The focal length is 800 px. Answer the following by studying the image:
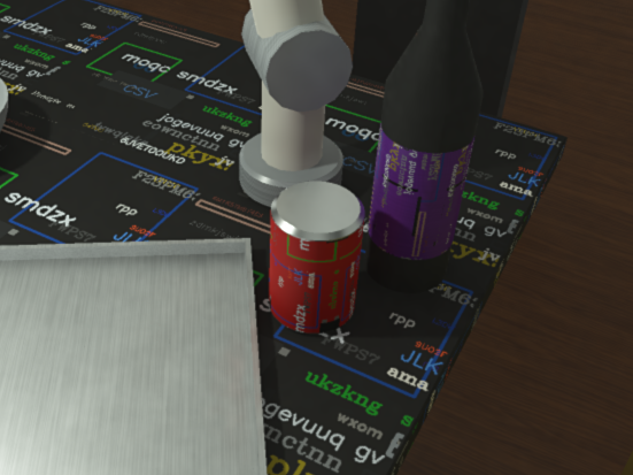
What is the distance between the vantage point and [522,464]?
154.1 cm

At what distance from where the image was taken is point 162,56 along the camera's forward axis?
1032 millimetres

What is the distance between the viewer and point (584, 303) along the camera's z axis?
1887 mm

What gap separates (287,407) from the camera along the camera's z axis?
2.022ft

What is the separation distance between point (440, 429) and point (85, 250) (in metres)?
1.04

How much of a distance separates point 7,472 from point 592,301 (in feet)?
5.20

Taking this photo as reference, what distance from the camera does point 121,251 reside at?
0.73 metres

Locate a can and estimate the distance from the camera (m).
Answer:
(315, 255), 0.615 m

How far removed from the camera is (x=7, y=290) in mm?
691

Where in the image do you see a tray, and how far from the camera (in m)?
(63, 414), 0.596 m

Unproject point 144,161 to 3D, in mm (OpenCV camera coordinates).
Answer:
(-184, -81, 853)

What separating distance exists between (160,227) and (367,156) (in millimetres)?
246

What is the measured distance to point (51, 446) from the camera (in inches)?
22.61

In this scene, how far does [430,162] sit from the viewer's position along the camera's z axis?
629 mm

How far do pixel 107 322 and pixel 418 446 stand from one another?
101.8cm

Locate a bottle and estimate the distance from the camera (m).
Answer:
(426, 132), 0.612 m

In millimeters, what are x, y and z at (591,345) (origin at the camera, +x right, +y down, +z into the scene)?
(601, 236, 1785)
